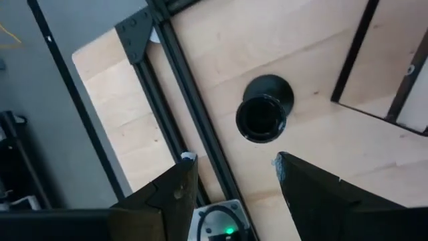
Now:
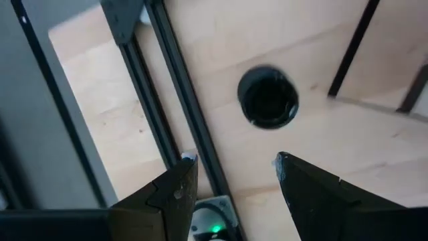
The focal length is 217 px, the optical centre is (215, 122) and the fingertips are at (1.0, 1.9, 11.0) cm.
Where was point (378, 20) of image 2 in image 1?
[377, 22]
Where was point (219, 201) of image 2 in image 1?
[230, 204]
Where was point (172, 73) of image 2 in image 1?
[181, 86]
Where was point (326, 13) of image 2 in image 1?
[326, 19]
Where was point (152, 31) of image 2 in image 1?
[161, 49]
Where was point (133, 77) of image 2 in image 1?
[146, 91]
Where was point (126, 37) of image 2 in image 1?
[139, 56]
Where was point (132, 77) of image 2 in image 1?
[145, 92]
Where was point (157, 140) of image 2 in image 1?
[170, 148]
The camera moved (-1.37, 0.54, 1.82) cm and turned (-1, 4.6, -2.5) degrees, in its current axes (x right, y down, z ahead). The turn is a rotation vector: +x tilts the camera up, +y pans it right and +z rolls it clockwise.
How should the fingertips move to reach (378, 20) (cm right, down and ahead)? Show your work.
Same point in image 1: (377, 22)
Lens distortion: small
With the camera's turn undone = (377, 22) rotated by (1, -4.6, 2.5) degrees = (356, 29)
Parallax in x = 356 - 378 = -22 px
Pixels from centre = 356 - 215 = 141 px
Depth = (focal length · move right - pixels from centre · move ahead) / parallax = (217 · (-1.37) - 141 · 1.82) / (-22) = (-297.29 - 256.62) / (-22) = -553.91 / (-22) = 25.2 cm
Right of the camera ≈ 19.2 cm
Down from the camera ≈ -12.0 cm
Offset = (right, down, depth) - fingertips = (19.2, -12.0, 25.2) - (1.0, 1.9, 11.0) = (18.2, -13.9, 14.2) cm
If I closed now, would that point be between the fingertips? no
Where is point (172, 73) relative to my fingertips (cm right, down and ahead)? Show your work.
Same point in image 1: (181, 86)
Lens distortion: small
With the camera's turn undone = (181, 86) rotated by (1, -4.6, 2.5) degrees = (164, 80)
Parallax in x = 164 - 172 = -8 px, too small to triangulate
Depth by eye ≈ 29.1 cm
Right of the camera = (x - centre x) · depth / focal length = (172 - 215) · 29.1 / 217 = -5.8 cm
Down from the camera = (y - centre y) · depth / focal length = (73 - 122) · 29.1 / 217 = -6.6 cm
Offset = (right, down, depth) - fingertips = (-5.8, -6.6, 29.1) - (1.0, 1.9, 11.0) = (-6.8, -8.5, 18.1) cm
If I closed now, would that point be between the fingertips? no
